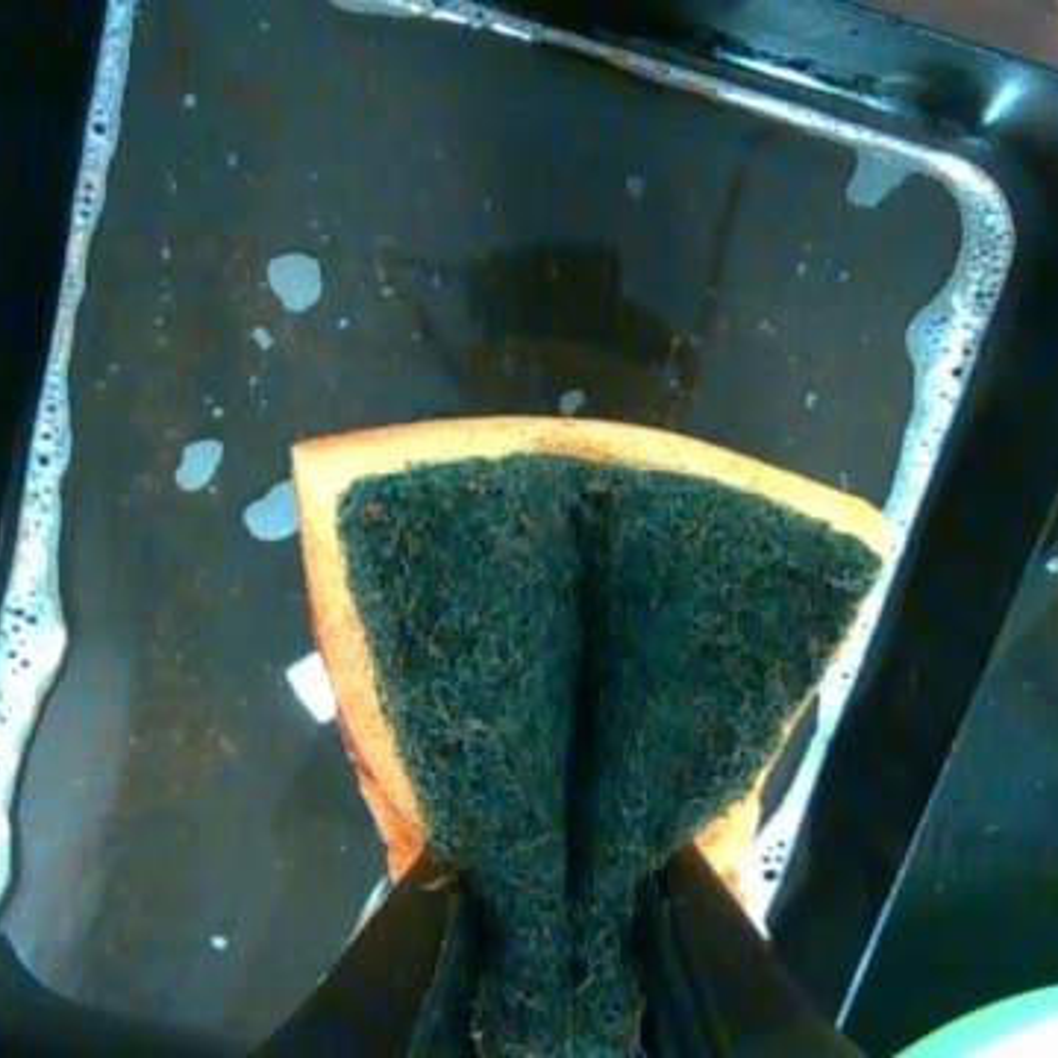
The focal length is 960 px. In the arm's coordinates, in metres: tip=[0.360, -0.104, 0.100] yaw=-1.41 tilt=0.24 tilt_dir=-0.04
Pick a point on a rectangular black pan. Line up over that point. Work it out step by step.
Rectangular black pan: at (953, 98)
Where the gripper would land: (552, 868)
Offset right in the image ≈ 0.072 m
Offset up in the image ≈ 0.092 m
Image right, in the arm's axes = (cos(yaw), sin(yaw)) = (cos(-1.41), sin(-1.41)) = (0.160, -0.987)
Image up, in the arm's axes = (-sin(yaw), cos(yaw)) = (0.987, 0.160)
Move = offset right × image right + offset up × image up = 0.072 × (0.160, -0.987) + 0.092 × (0.987, 0.160) = (0.102, -0.056) m
New position = tip + move = (0.360, -0.104) + (0.102, -0.056) = (0.462, -0.160) m
Length of the move = √(0.102² + (-0.056)²) = 0.116 m
Already lined up (within 0.02 m)? 0.116 ≥ 0.02, so no
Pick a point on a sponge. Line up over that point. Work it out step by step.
Sponge: at (589, 583)
Where the gripper would land: (552, 868)
Offset right in the image ≈ 0.003 m
Offset up in the image ≈ 0.029 m
Image right, in the arm's axes = (cos(yaw), sin(yaw)) = (cos(-1.41), sin(-1.41)) = (0.160, -0.987)
Image up, in the arm's axes = (-sin(yaw), cos(yaw)) = (0.987, 0.160)
Move = offset right × image right + offset up × image up = 0.003 × (0.160, -0.987) + 0.029 × (0.987, 0.160) = (0.029, 0.002) m
New position = tip + move = (0.360, -0.104) + (0.029, 0.002) = (0.389, -0.102) m
Length of the move = √(0.029² + 0.002²) = 0.029 m
Already lined up (within 0.02 m)? 0.029 ≥ 0.02, so no
